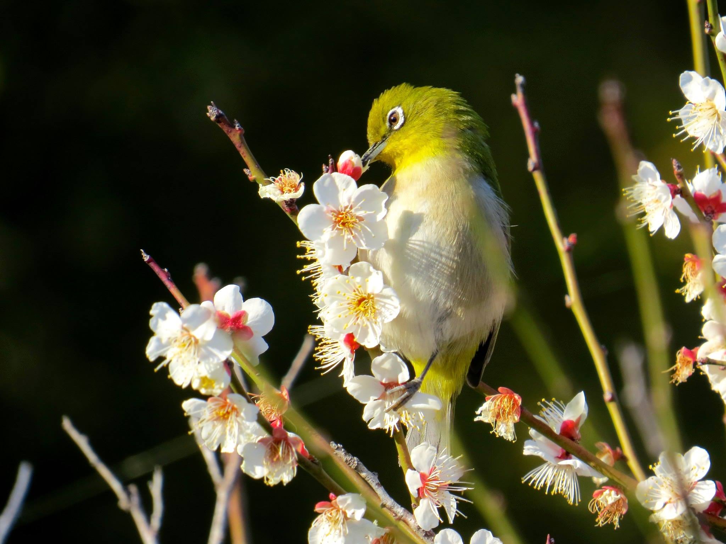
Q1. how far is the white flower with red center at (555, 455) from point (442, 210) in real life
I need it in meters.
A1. 0.117 meters

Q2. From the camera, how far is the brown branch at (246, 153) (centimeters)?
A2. 28.3 centimeters

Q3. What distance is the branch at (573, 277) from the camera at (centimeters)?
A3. 26.6 centimeters

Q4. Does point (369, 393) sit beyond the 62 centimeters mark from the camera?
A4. No

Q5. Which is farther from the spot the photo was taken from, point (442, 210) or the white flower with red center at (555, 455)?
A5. Point (442, 210)

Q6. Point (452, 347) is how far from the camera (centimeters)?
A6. 40.9 centimeters

